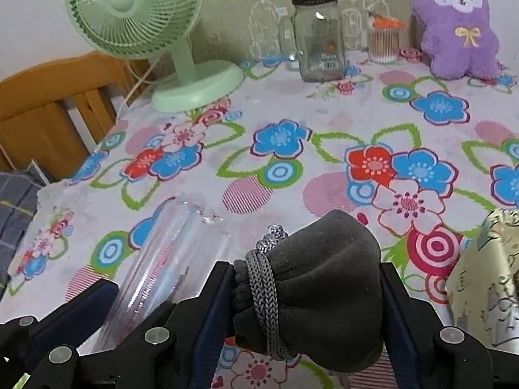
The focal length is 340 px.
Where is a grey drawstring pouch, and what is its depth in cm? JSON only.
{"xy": [326, 265], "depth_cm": 10.7}
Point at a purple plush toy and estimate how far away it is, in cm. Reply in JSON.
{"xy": [459, 42], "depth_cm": 44.4}
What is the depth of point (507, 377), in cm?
6.1
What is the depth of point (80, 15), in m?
0.360
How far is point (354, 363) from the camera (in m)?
0.094
